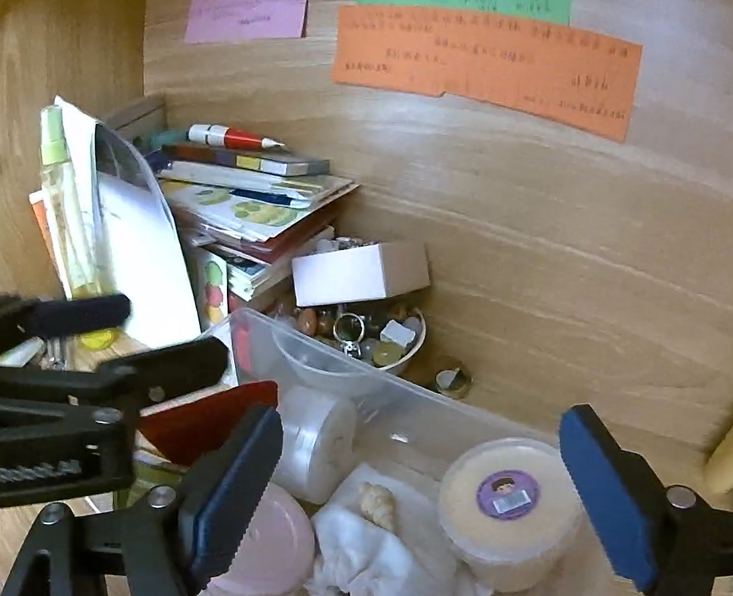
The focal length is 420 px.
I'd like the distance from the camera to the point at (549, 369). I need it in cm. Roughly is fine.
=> 30
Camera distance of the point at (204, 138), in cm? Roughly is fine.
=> 31
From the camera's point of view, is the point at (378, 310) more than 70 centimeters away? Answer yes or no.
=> no
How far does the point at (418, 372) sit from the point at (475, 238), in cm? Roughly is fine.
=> 12
